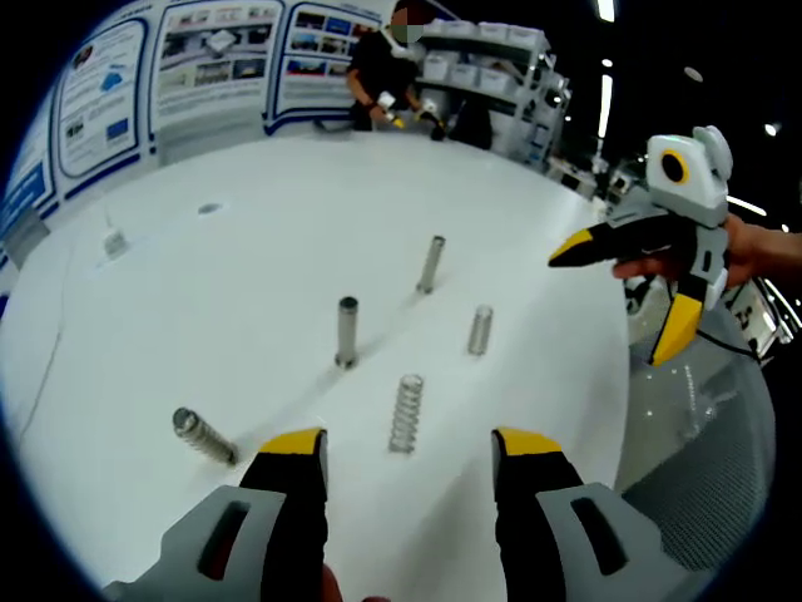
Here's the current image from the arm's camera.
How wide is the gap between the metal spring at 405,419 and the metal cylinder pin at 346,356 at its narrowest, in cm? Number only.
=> 3.4
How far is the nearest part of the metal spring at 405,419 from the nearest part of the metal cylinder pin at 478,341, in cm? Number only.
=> 5.2
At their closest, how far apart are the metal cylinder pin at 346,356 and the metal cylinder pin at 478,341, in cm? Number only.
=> 9.1
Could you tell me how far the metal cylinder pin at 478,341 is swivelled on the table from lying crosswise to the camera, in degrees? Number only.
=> 70
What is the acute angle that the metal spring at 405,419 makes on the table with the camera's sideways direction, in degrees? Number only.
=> 81
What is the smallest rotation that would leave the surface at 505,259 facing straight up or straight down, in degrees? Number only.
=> 0
